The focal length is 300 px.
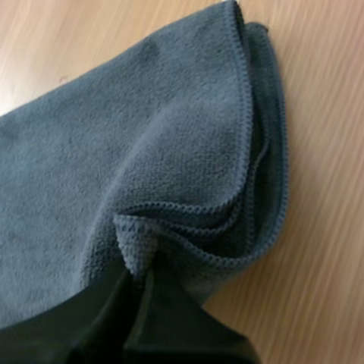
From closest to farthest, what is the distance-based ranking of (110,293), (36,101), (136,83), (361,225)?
1. (110,293)
2. (361,225)
3. (136,83)
4. (36,101)

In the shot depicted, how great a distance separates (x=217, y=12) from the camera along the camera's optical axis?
15.5 cm

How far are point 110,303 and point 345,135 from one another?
0.404ft

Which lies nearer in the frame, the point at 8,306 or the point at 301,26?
the point at 301,26

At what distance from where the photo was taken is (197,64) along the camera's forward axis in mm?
157

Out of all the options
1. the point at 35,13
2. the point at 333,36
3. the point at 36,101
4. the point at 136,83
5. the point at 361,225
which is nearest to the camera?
the point at 361,225

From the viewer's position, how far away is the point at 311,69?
0.489ft

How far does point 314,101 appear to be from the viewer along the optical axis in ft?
0.47

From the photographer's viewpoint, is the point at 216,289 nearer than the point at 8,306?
Yes

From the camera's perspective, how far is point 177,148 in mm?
140

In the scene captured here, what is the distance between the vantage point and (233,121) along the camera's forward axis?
137 millimetres

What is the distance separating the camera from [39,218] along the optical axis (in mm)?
197

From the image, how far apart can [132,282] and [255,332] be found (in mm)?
73

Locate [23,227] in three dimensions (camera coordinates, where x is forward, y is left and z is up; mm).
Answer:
(203, 112, -32)

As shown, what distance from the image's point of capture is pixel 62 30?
0.26 meters

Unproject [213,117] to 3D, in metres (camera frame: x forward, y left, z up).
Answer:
(0.142, -0.015, 0.031)

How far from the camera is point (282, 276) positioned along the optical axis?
13.3cm

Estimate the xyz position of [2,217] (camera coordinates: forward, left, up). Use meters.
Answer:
(0.217, 0.134, -0.026)

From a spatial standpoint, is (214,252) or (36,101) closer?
(214,252)

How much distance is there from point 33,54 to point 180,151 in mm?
220

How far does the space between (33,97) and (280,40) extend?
20.8cm

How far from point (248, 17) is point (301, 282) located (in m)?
0.15

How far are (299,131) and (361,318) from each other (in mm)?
85
